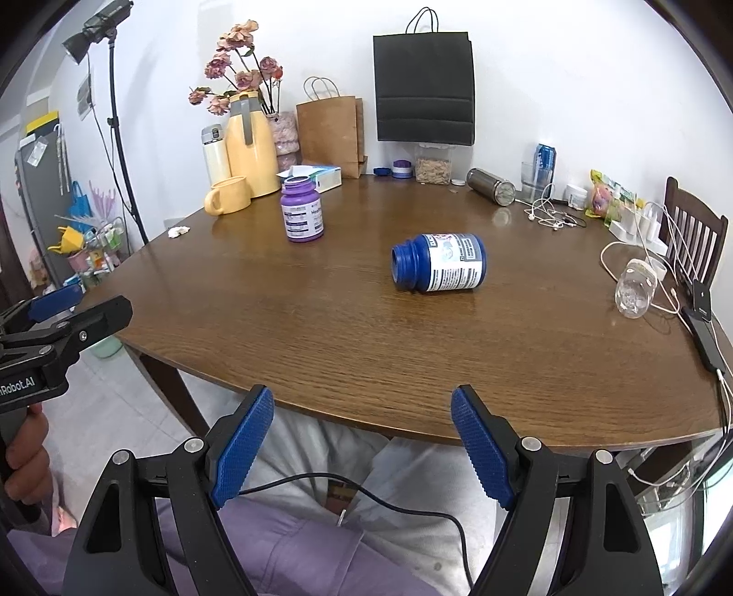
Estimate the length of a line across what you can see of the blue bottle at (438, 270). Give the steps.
Real span: about 5.9 cm
Opposite edges: (438, 234), (439, 290)
Span in pixels = sqrt((439 - 438)^2 + (290 - 234)^2) = 56 px
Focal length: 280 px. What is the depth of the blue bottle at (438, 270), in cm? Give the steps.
Depth = focal length * real span / span in pixels = 280 * 5.9 / 56 = 29.5 cm
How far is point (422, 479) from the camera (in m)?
0.271
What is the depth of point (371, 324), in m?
0.279
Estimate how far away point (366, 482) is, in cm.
33.7
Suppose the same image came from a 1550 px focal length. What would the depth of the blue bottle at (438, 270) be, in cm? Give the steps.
Depth = focal length * real span / span in pixels = 1550 * 5.9 / 56 = 163.3 cm
